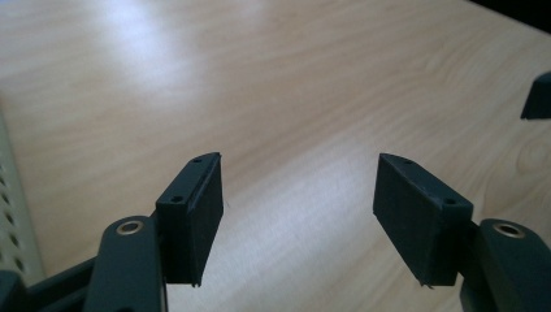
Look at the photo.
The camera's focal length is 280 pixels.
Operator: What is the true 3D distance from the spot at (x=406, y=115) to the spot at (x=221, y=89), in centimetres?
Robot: Looks like 16.2 cm.
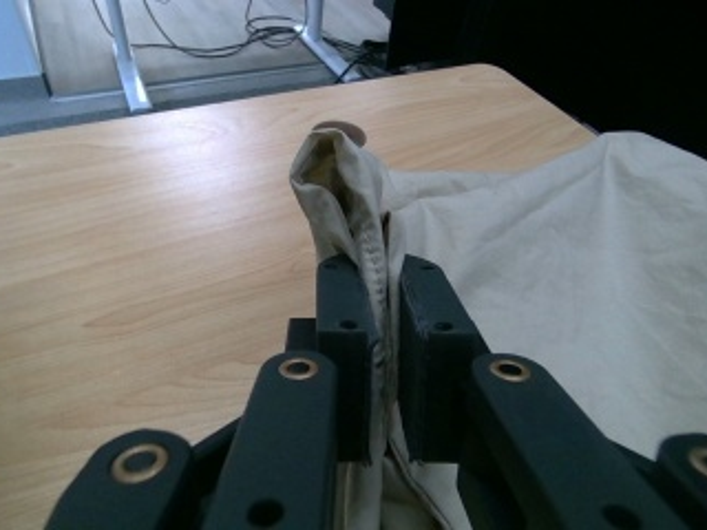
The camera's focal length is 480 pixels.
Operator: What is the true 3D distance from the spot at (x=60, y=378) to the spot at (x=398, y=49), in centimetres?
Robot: Looks like 143.5 cm.
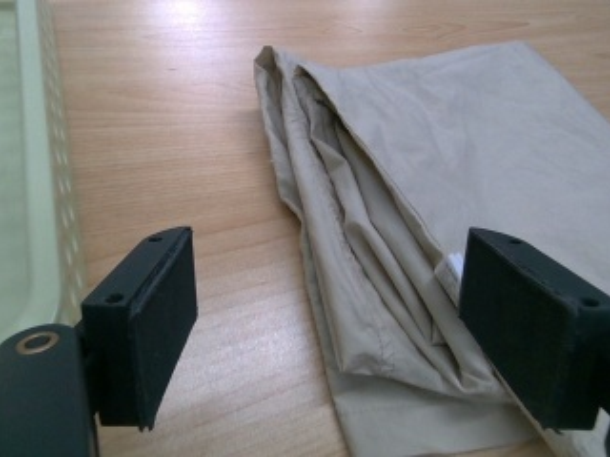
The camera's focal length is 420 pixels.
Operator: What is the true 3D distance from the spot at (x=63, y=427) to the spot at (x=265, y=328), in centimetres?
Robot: Looks like 11.9 cm.
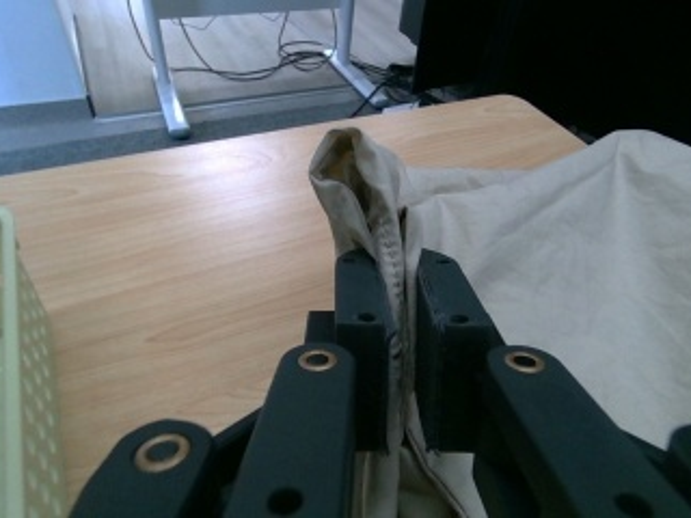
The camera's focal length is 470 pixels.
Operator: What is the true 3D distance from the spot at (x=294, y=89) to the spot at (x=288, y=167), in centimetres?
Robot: Looks like 160.1 cm.
